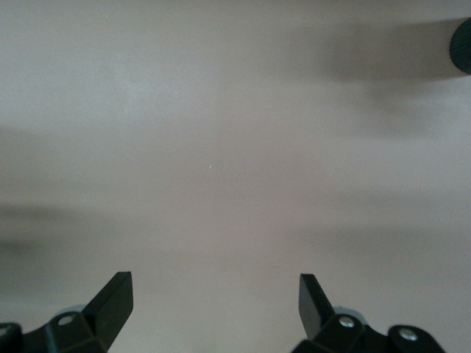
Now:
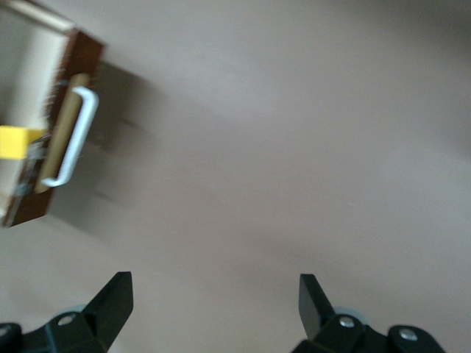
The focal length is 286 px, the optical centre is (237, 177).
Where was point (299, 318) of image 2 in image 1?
[218, 291]
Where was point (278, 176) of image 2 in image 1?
[140, 173]
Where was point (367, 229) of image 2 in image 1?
[238, 187]
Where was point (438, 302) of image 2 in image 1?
[328, 226]
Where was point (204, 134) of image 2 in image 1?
[60, 163]
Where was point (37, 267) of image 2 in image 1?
out of view
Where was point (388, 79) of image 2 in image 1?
[192, 43]
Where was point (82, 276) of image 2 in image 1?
hidden
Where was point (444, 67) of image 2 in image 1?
[234, 11]
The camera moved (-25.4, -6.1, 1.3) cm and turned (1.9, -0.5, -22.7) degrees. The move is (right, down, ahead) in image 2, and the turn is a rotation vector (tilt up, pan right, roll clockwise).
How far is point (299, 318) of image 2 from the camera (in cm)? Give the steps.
In image 1: (218, 291)
Lens distortion: small
Without the rotation = (218, 291) rotated by (-1.9, 0.5, 22.7) degrees = (175, 286)
Parallax in x = 175 - 299 = -124 px
Pixels from centre = 175 - 237 = -62 px
Depth = (focal length * move right - pixels from centre * move ahead) / parallax = (286 * (-25.4) - (-62) * 1.3) / (-124) = (-7264.4 - (-80.6)) / (-124) = -7183.8 / (-124) = 57.9 cm
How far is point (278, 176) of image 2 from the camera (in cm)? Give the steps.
In image 1: (140, 173)
Lens distortion: small
Without the rotation = (140, 173) rotated by (-1.9, 0.5, 22.7) degrees = (150, 146)
Parallax in x = 150 - 278 = -128 px
Pixels from centre = 150 - 237 = -87 px
Depth = (focal length * move right - pixels from centre * move ahead) / parallax = (286 * (-25.4) - (-87) * 1.3) / (-128) = (-7264.4 - (-113.1)) / (-128) = -7151.3 / (-128) = 55.9 cm
